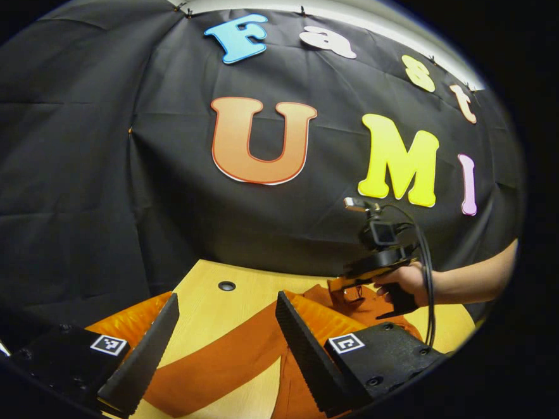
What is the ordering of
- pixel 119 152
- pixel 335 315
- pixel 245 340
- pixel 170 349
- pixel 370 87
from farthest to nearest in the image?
pixel 370 87
pixel 119 152
pixel 245 340
pixel 170 349
pixel 335 315

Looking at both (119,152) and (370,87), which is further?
(370,87)

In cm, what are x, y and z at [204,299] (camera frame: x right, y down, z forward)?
(-17.9, 26.2, 44.5)

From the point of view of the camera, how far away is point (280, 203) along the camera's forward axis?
57.4cm

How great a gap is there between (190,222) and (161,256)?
186mm

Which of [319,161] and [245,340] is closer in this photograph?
[245,340]

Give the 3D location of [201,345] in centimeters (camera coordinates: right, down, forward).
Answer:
(-12.9, 29.9, 28.5)

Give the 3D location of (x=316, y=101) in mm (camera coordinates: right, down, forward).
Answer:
(133, -367, 534)

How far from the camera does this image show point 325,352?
6.7cm

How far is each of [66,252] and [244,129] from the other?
0.665m

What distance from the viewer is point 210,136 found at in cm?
52.5

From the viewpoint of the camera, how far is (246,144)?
21.18 inches

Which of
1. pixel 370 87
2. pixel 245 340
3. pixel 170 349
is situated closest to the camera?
pixel 170 349

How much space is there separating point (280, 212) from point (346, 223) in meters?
0.205

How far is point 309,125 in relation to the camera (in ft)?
1.794

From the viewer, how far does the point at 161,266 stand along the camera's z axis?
1.967 feet

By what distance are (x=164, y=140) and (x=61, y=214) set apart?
39.6 centimetres

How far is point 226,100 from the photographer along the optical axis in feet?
1.710

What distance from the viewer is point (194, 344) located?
0.282 m

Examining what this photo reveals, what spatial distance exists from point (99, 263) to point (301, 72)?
937 millimetres

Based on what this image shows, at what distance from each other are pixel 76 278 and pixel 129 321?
1.923 ft

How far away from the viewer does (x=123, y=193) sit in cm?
46.6
